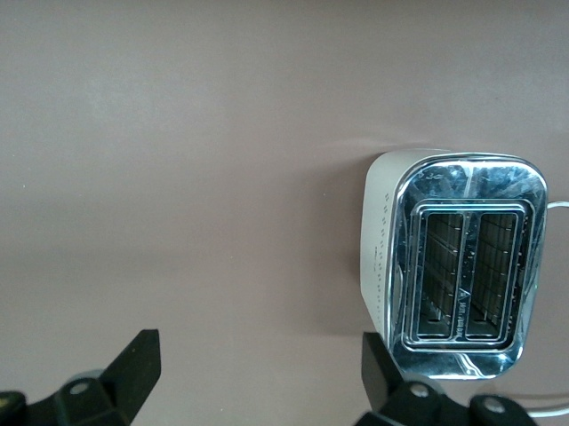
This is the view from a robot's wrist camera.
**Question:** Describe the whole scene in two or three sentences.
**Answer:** A two-slot toaster with a shiny metal top and pale sides stands on a plain greyish-beige surface, on the right of the view. Its slots look empty, and a white cord is visible at the right edge. Two black gripper fingers reach in from the bottom, the right one overlapping the toaster's lower edge.

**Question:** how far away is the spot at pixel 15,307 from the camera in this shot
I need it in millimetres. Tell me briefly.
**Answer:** Looks like 572 mm.

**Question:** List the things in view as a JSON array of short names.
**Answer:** ["toaster", "white cord", "gripper fingers", "plain light surface"]

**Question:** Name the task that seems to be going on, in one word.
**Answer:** Reaching

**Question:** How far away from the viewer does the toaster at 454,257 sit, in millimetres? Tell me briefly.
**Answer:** About 356 mm.

